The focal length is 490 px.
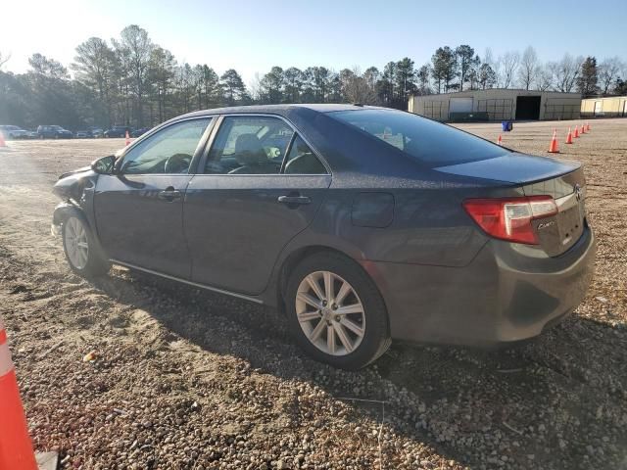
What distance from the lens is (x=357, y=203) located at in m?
2.86

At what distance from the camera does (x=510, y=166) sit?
292 centimetres

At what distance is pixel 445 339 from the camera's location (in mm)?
2703

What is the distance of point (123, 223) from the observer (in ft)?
14.4

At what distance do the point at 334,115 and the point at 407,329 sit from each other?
5.02 ft

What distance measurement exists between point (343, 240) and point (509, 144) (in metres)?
19.6

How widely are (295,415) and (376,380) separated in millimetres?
579

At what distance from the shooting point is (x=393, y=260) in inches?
107

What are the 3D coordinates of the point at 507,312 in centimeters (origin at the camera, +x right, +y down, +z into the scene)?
(99, 40, 251)

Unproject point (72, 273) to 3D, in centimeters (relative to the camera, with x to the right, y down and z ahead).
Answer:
(-251, 40, 511)

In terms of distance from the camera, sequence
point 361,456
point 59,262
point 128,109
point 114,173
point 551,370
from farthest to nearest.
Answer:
point 128,109 > point 59,262 > point 114,173 > point 551,370 > point 361,456

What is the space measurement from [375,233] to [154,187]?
2.15 meters

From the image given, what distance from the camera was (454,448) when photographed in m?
2.44

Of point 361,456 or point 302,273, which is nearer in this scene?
point 361,456

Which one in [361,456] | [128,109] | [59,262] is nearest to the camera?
[361,456]

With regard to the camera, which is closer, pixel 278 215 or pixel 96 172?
pixel 278 215

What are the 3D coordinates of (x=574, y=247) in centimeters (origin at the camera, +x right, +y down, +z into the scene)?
(150, 7, 282)

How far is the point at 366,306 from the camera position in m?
2.87

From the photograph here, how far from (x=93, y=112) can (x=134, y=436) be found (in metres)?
79.6

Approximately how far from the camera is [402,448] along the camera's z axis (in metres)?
2.45

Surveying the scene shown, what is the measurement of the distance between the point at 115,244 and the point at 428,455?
338cm

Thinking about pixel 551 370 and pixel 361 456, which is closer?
pixel 361 456

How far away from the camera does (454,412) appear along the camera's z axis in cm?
270
